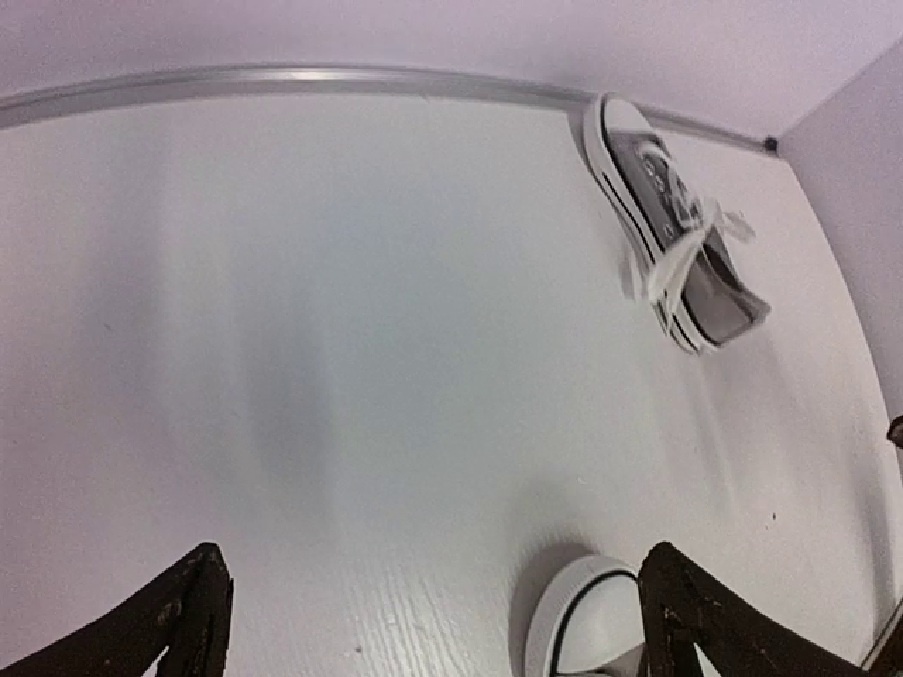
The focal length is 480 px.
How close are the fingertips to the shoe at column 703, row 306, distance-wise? 0.322 m.
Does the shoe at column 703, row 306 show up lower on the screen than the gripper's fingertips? No.
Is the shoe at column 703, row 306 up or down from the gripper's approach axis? Down.
